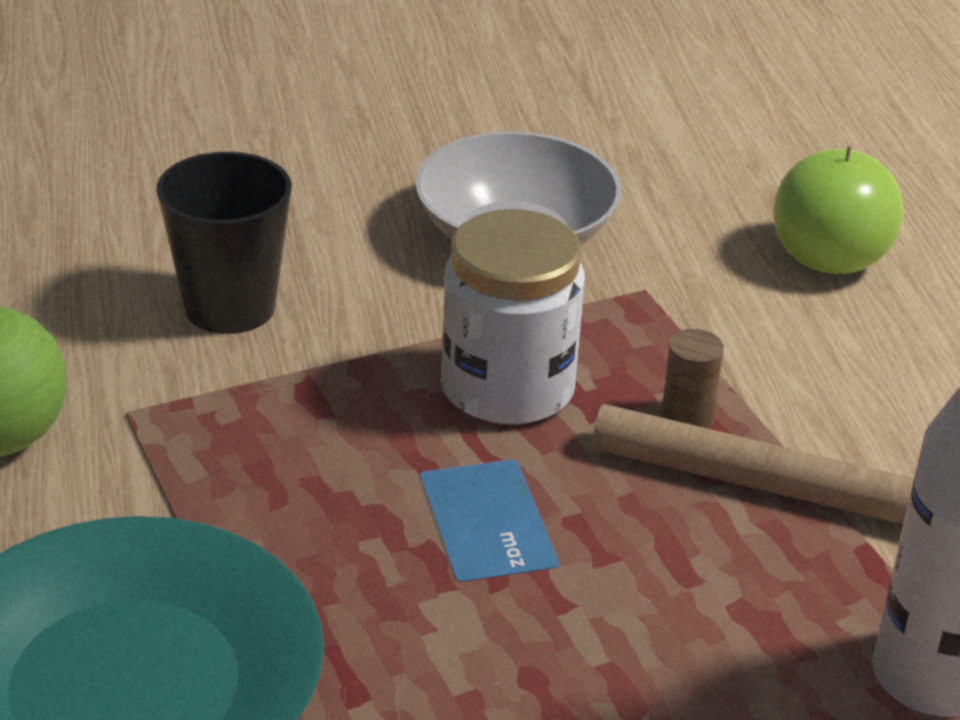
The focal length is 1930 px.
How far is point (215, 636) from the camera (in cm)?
92.5
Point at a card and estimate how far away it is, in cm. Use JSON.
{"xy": [488, 520], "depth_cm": 100.4}
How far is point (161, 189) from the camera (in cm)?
109.4
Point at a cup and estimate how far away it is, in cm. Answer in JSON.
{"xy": [226, 251], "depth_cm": 108.4}
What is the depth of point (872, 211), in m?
1.158
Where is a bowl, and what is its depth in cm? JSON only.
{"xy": [518, 181], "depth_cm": 125.3}
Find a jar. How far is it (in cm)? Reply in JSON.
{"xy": [512, 316], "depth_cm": 101.7}
